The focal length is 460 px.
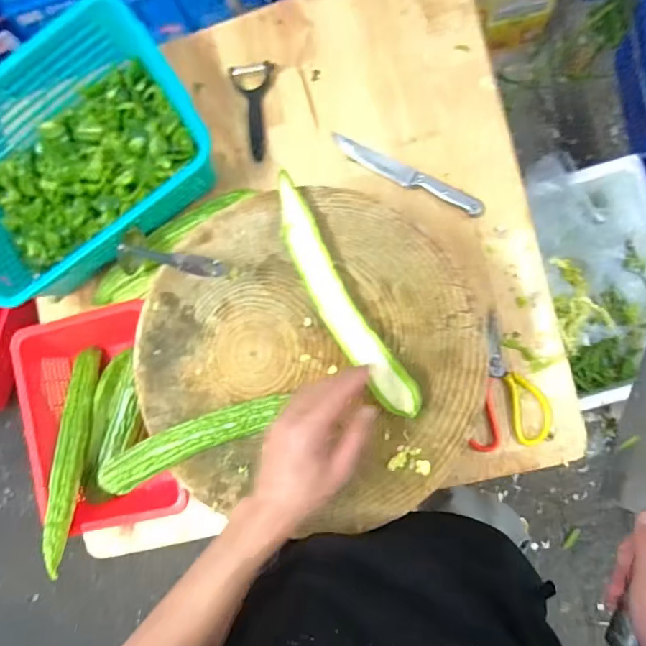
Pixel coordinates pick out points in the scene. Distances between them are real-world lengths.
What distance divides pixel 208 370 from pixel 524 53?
1455mm

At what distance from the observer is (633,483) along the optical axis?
1.336 ft

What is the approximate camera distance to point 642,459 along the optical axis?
16.10 inches

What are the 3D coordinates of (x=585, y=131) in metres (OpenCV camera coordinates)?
(0.809, -0.576, 1.450)

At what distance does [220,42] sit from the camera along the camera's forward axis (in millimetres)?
788

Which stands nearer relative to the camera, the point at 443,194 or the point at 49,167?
the point at 443,194

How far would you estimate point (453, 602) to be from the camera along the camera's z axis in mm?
360

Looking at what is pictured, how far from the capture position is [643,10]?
1208 millimetres

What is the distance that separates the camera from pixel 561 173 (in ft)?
3.40

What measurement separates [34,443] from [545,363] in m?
0.75

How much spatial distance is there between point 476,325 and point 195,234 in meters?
0.35

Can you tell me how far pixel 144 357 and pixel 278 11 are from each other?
57.7cm

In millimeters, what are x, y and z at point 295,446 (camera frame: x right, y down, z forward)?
(-23, 110, 395)

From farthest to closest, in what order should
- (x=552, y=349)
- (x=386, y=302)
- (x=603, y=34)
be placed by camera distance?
(x=603, y=34), (x=552, y=349), (x=386, y=302)

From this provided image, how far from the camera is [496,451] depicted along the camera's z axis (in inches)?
24.40

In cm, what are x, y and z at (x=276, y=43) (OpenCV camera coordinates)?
(-6.9, -42.6, 77.8)

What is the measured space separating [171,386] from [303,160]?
39.8cm

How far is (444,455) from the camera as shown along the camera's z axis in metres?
0.49

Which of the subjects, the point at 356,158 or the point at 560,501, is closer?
the point at 356,158

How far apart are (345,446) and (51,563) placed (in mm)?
478

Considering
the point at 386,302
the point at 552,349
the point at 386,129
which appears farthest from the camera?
the point at 386,129

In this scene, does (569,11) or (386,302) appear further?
(569,11)

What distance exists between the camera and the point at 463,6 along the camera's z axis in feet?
2.38
